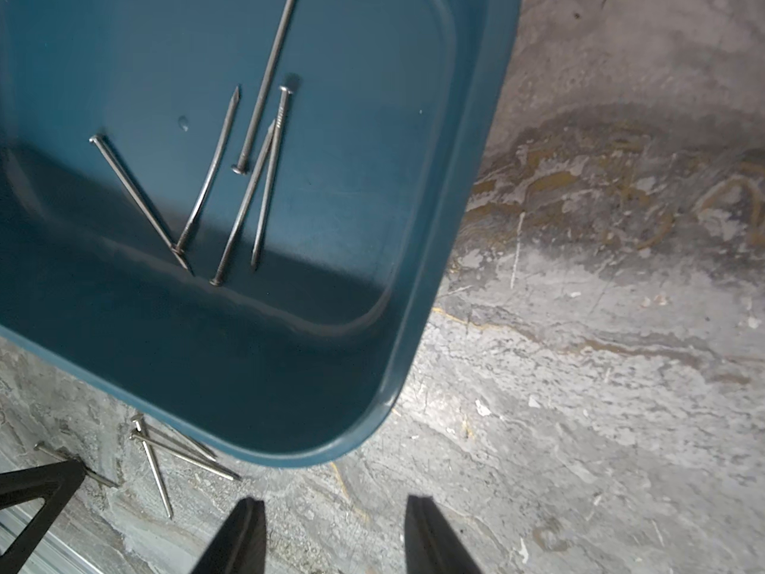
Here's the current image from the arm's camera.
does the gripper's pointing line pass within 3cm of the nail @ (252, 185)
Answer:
Nope
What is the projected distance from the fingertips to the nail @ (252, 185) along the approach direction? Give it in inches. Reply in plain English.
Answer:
In the gripper's forward direction, the gap from the tips to the nail @ (252, 185) measures 5.0in.
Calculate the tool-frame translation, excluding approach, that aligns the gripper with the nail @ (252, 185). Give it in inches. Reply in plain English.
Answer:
Aligning the claw with the nail @ (252, 185) in the tool frame takes 1.8in to the left and 1.8in up.
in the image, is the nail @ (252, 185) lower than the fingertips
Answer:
Nope.
